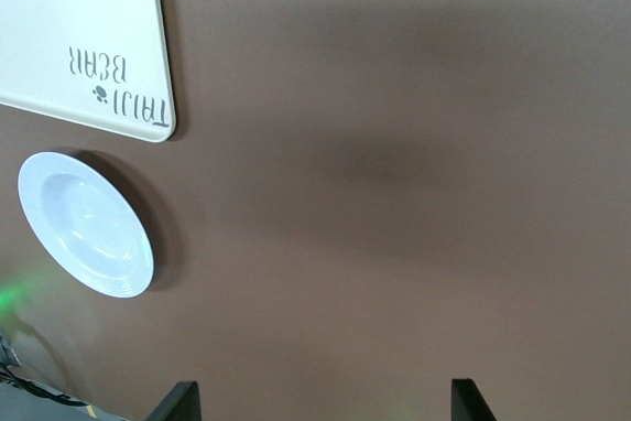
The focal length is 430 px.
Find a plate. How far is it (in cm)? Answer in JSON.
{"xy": [84, 223], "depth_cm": 59.9}
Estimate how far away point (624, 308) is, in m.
0.382
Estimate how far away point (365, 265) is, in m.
0.466
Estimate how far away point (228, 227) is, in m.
0.513
